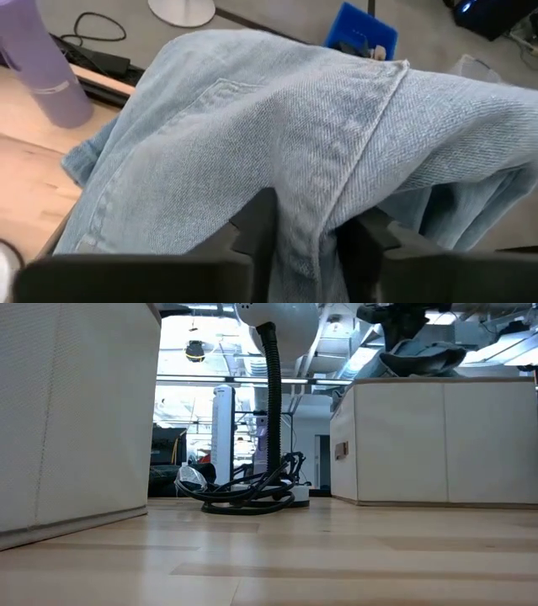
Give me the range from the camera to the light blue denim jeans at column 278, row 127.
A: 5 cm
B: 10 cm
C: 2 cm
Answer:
B
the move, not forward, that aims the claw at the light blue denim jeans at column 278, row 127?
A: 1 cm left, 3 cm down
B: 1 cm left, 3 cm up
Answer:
B
